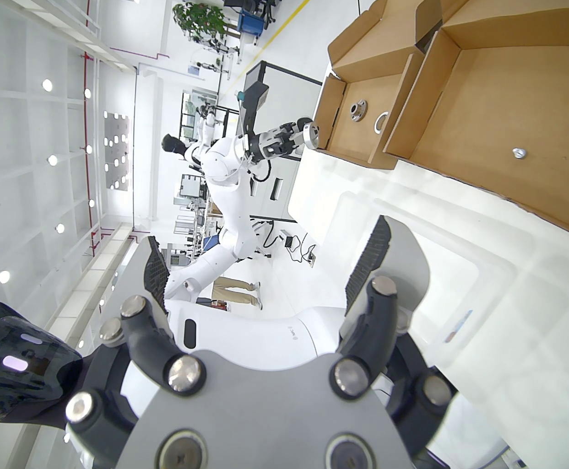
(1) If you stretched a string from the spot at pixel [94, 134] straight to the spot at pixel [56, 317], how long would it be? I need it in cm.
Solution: approximately 392 cm
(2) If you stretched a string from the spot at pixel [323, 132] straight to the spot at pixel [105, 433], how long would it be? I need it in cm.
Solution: approximately 77 cm
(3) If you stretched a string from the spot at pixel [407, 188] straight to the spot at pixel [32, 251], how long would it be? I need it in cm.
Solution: approximately 555 cm
